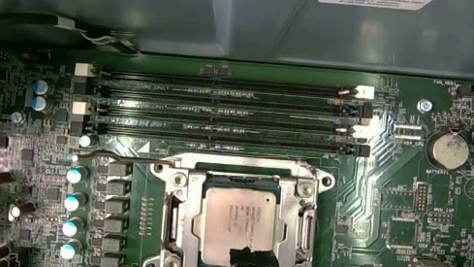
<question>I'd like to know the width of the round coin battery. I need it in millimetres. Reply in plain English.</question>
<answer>My estimate is 23 millimetres.</answer>
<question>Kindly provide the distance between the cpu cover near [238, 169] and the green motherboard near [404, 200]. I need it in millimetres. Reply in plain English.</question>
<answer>~95 millimetres</answer>
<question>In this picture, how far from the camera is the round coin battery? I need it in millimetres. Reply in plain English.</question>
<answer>209 millimetres or so.</answer>
